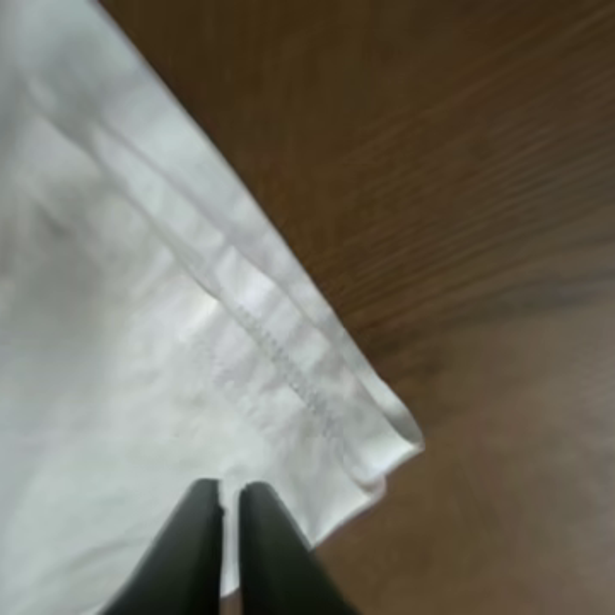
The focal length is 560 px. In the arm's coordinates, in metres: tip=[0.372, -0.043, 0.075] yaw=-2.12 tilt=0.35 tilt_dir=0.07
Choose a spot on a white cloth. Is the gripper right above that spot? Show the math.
White cloth: at (16, 325)
Going straight down, the gripper lands at: (285, 377)
Error right in the picture ≈ -0.096 m
Error up in the picture ≈ 0.013 m
Picture right, in the arm's axes = (cos(yaw), sin(yaw)) = (cos(-2.12), sin(-2.12)) = (-0.522, -0.853)
Picture up, in the arm's axes = (-sin(yaw), cos(yaw)) = (0.853, -0.522)
Move = error right * picture right + error up * picture up = -0.096 * (-0.522, -0.853) + 0.013 * (0.853, -0.522) = (0.061, 0.075) m
New position = tip + move = (0.372, -0.043) + (0.061, 0.075) = (0.433, 0.032) m
Distance to move = sqrt(0.061^2 + 0.075^2) = 0.097 m
Lined up (within 0.02 m)? 0.097 >= 0.02, so no
